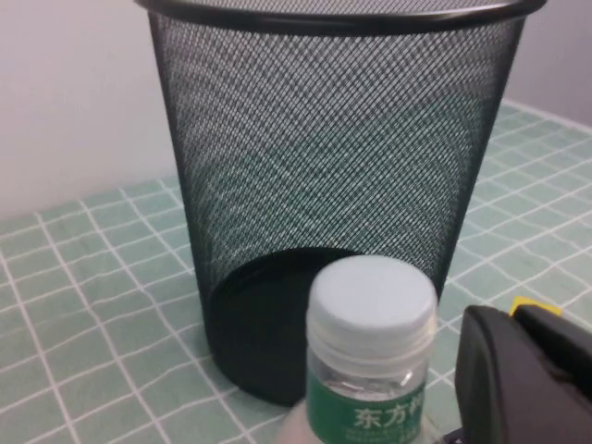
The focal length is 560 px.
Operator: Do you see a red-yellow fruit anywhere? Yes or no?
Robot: No.
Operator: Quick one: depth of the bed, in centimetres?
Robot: I can't see the bed here.
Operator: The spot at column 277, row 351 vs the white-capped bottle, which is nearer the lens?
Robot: I'd say the white-capped bottle.
